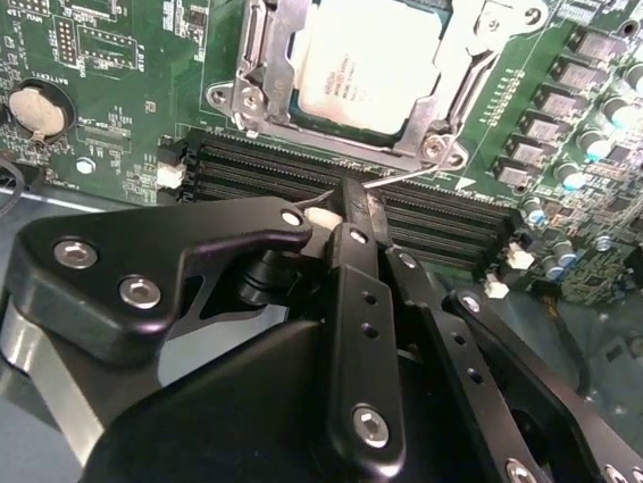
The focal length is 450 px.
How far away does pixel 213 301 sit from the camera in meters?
0.105

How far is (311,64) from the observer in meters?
0.149

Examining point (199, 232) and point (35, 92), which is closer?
point (199, 232)

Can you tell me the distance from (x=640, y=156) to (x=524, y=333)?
3.57 inches

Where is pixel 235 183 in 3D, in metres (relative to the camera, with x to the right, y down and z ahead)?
(-0.036, -0.024, 0.189)

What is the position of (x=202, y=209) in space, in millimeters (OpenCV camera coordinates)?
(-25, -7, 96)

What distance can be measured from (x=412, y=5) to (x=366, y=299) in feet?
0.317

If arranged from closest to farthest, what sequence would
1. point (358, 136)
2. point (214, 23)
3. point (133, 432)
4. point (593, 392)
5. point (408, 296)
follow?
point (133, 432)
point (408, 296)
point (214, 23)
point (358, 136)
point (593, 392)

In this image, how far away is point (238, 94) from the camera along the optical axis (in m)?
0.161

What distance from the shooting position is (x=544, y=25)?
143mm

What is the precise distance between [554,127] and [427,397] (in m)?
0.122

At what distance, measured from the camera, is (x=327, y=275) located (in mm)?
102

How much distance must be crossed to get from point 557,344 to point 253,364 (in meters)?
0.185

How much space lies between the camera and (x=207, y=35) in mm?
152

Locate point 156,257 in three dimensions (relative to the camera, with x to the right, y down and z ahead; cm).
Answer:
(-2.8, 0.3, 7.7)

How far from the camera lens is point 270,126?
170mm

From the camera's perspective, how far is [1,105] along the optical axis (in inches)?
6.85

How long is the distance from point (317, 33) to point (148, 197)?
0.108m

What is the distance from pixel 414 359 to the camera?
3.69 inches

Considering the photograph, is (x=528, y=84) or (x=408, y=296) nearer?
(x=408, y=296)

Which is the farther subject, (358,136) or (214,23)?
(358,136)

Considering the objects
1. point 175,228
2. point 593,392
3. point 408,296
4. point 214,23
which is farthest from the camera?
point 593,392

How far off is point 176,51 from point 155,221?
9.7cm
